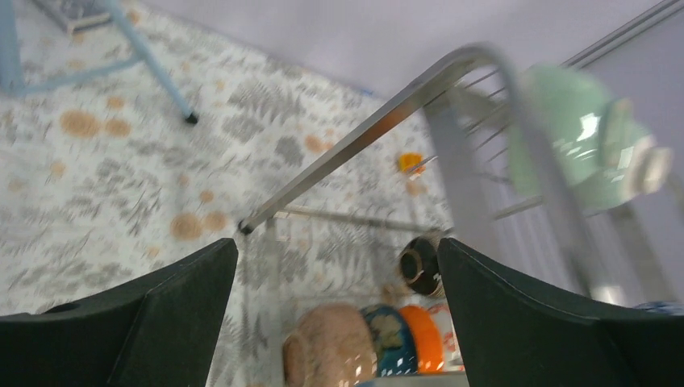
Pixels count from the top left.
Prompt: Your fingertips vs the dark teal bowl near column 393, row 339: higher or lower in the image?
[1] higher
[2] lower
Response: 1

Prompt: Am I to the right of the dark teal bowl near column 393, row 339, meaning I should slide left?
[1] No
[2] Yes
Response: 1

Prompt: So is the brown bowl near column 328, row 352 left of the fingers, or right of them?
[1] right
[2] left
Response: 2

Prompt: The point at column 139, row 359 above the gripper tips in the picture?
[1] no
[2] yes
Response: 1

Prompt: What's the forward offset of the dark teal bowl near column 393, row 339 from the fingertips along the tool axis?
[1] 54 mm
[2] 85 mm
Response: 1

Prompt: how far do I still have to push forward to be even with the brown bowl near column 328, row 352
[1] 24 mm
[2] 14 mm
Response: 1

